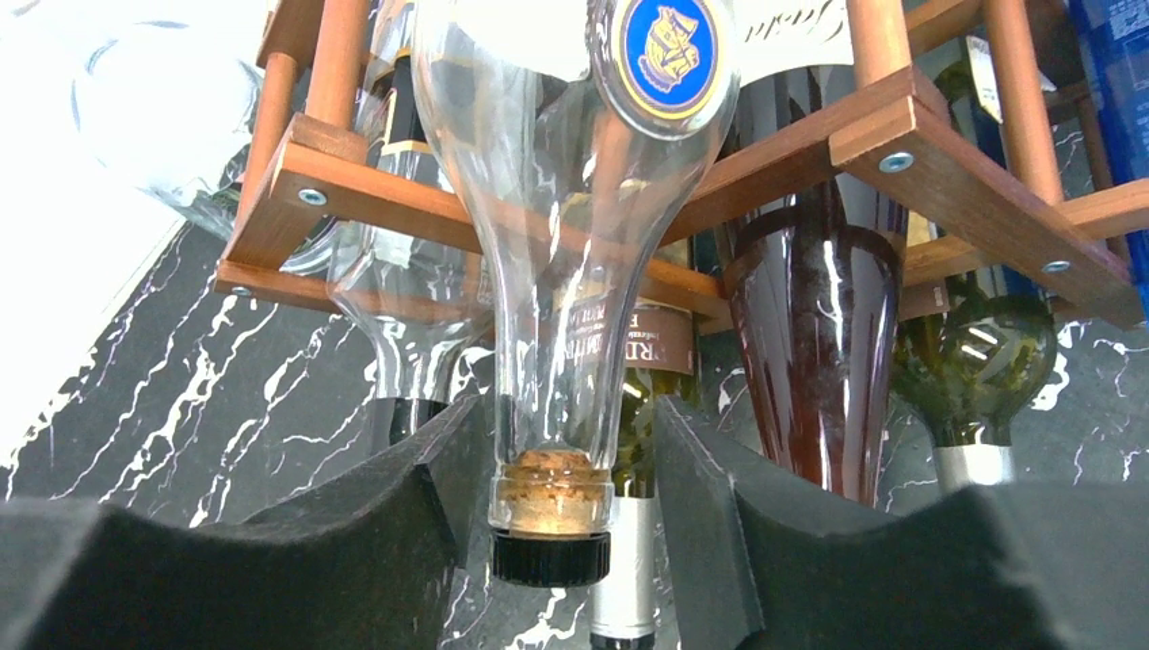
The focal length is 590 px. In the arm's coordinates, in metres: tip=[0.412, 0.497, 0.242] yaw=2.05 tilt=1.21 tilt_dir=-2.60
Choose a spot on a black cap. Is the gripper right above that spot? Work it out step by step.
Black cap: at (537, 562)
Where the gripper would land: (568, 406)
Error right in the picture ≈ -0.005 m
Error up in the picture ≈ -0.037 m
Picture right, in the arm's axes = (cos(yaw), sin(yaw)) = (cos(2.05), sin(2.05)) = (-0.461, 0.887)
Picture up, in the arm's axes = (-sin(yaw), cos(yaw)) = (-0.887, -0.461)
Move = error right * picture right + error up * picture up = -0.005 * (-0.461, 0.887) + (-0.037) * (-0.887, -0.461) = (0.035, 0.013) m
Goal = tip + move = (0.412, 0.497) + (0.035, 0.013) = (0.447, 0.510) m
Distance to move = sqrt(0.035^2 + 0.013^2) = 0.037 m
Lined up (within 0.02 m)? 0.037 >= 0.02, so no
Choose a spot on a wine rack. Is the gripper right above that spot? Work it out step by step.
Wine rack: at (1015, 226)
Where the gripper would land: (568, 406)
Error right in the picture ≈ 0.128 m
Error up in the picture ≈ 0.052 m
Picture right, in the arm's axes = (cos(yaw), sin(yaw)) = (cos(2.05), sin(2.05)) = (-0.461, 0.887)
Picture up, in the arm's axes = (-sin(yaw), cos(yaw)) = (-0.887, -0.461)
Move = error right * picture right + error up * picture up = 0.128 * (-0.461, 0.887) + 0.052 * (-0.887, -0.461) = (-0.105, 0.090) m
Goal = tip + move = (0.412, 0.497) + (-0.105, 0.090) = (0.307, 0.587) m
Distance to move = sqrt((-0.105)^2 + 0.090^2) = 0.138 m
Lined up (within 0.02 m)? 0.138 >= 0.02, so no
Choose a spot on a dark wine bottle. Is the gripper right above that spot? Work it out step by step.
Dark wine bottle: at (974, 355)
Where the gripper would land: (568, 406)
Error right in the picture ≈ 0.155 m
Error up in the picture ≈ 0.038 m
Picture right, in the arm's axes = (cos(yaw), sin(yaw)) = (cos(2.05), sin(2.05)) = (-0.461, 0.887)
Picture up, in the arm's axes = (-sin(yaw), cos(yaw)) = (-0.887, -0.461)
Move = error right * picture right + error up * picture up = 0.155 * (-0.461, 0.887) + 0.038 * (-0.887, -0.461) = (-0.105, 0.120) m
Goal = tip + move = (0.412, 0.497) + (-0.105, 0.120) = (0.307, 0.617) m
Distance to move = sqrt((-0.105)^2 + 0.120^2) = 0.159 m
Lined up (within 0.02 m)? 0.159 >= 0.02, so no
